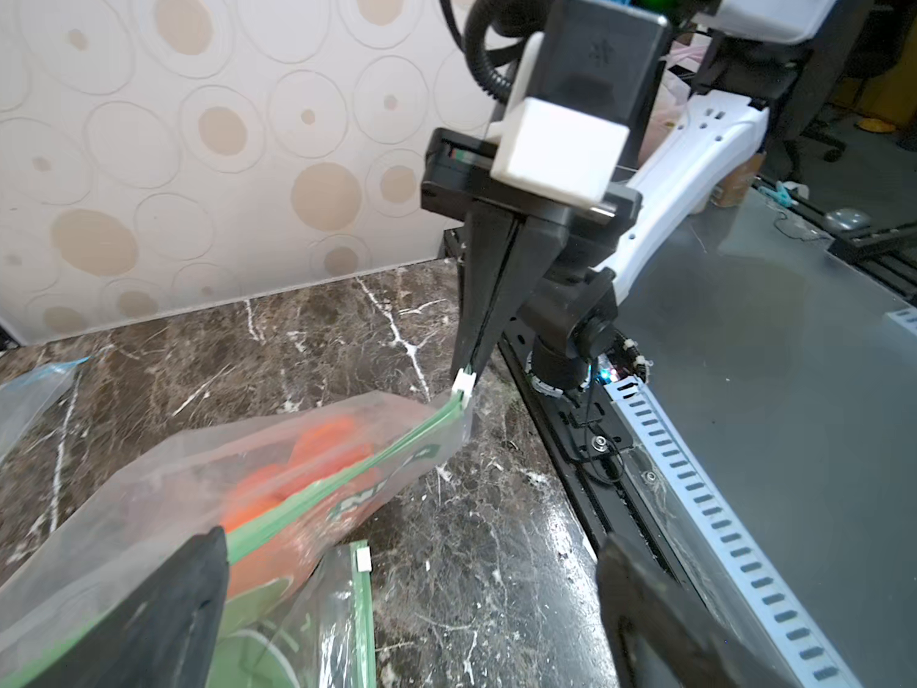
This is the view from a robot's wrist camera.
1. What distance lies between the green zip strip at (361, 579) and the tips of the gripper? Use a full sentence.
The separation between the fingertips and the green zip strip at (361, 579) measures 297mm.
